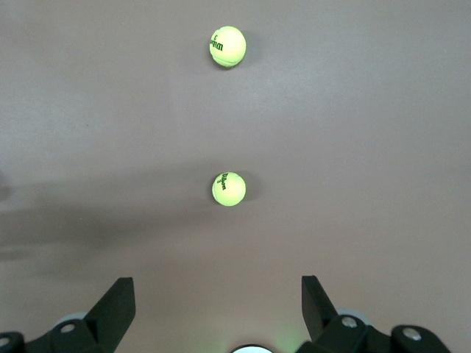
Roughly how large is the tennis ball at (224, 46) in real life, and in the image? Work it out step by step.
Physical span ≈ 6.6 cm
Endpoints: (210, 46), (246, 46)
Span in pixels = 246 - 210 = 36 px
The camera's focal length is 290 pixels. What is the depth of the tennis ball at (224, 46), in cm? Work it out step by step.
Distance from the camera = focal length * physical span / span in pixels = 290 * 6.6 / 36 = 53.2 cm
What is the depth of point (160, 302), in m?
0.680
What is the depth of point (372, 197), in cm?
62.5
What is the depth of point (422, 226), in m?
0.639
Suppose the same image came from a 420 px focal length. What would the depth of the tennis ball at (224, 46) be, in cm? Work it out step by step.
Distance from the camera = focal length * physical span / span in pixels = 420 * 6.6 / 36 = 77.0 cm
